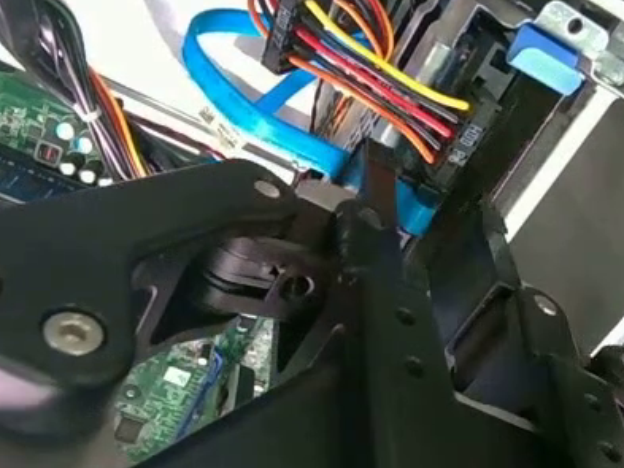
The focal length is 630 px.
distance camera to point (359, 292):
9.5 centimetres
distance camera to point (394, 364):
8.2 centimetres
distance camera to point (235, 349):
35.7 centimetres
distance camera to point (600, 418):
8.8 centimetres
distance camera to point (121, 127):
24.3 centimetres
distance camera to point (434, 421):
7.5 centimetres
